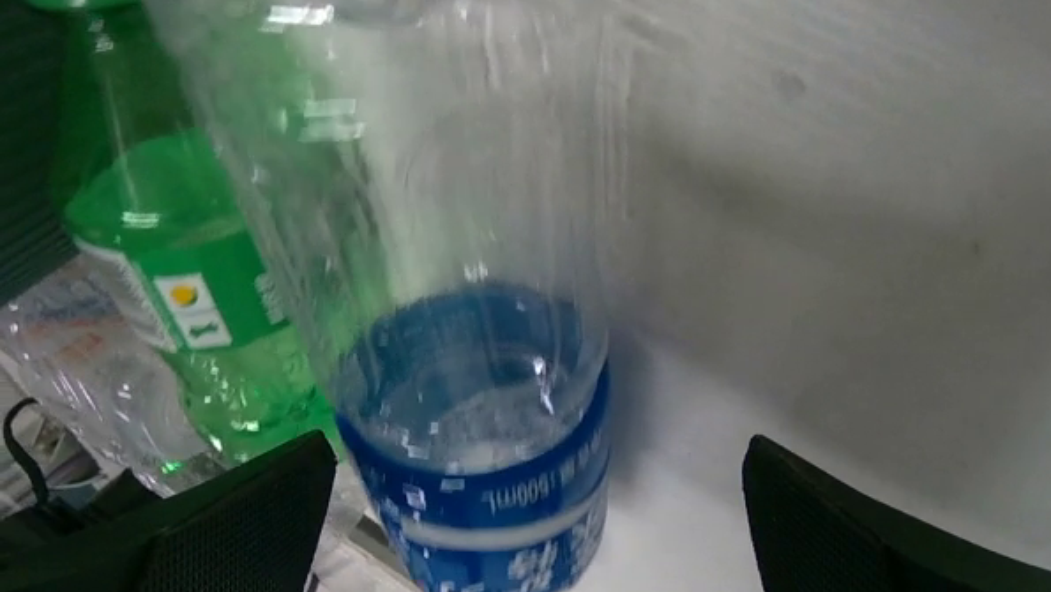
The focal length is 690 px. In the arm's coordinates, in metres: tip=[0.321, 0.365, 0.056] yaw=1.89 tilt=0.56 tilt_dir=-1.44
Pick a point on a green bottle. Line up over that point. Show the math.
Green bottle: at (143, 189)
Where the gripper would land: (536, 441)
Error right in the image ≈ -0.094 m
Error up in the image ≈ 0.037 m
Image right, in the arm's axes = (cos(yaw), sin(yaw)) = (cos(1.89), sin(1.89)) = (-0.314, 0.949)
Image up, in the arm's axes = (-sin(yaw), cos(yaw)) = (-0.949, -0.314)
Move = error right × image right + error up × image up = -0.094 × (-0.314, 0.949) + 0.037 × (-0.949, -0.314) = (-0.006, -0.101) m
Goal = tip + move = (0.321, 0.365) + (-0.006, -0.101) = (0.315, 0.264) m
Distance to move = √((-0.006)² + (-0.101)²) = 0.101 m
Lined up to begin with (within 0.02 m)? 0.101 ≥ 0.02, so no
